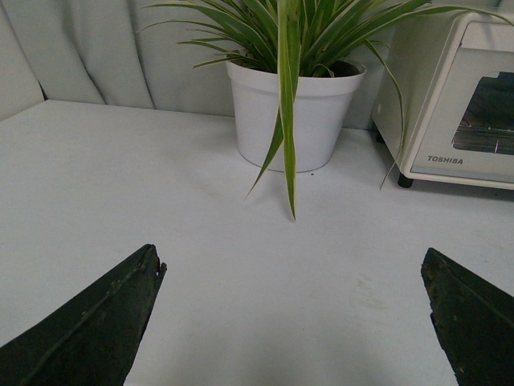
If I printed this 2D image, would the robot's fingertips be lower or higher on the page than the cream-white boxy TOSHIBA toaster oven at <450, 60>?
lower
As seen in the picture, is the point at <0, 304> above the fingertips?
no
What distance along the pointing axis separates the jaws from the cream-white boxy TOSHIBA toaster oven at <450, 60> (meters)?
approximately 0.253 m
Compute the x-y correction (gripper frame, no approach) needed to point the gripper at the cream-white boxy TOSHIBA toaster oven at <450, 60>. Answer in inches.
right: 7.0 in / up: 1.1 in
